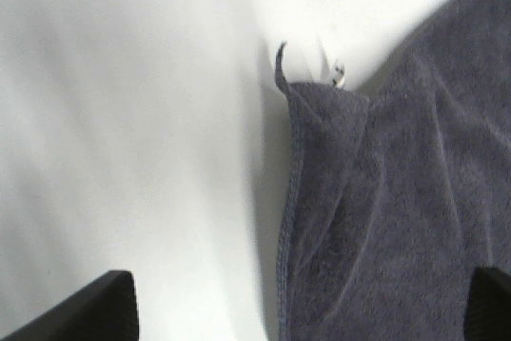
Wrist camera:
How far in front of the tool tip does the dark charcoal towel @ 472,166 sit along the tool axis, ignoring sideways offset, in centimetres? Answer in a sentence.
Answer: The gripper's remaining advance to be level with the dark charcoal towel @ 472,166 is 17.3 centimetres.
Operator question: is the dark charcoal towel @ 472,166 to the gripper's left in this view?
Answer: no
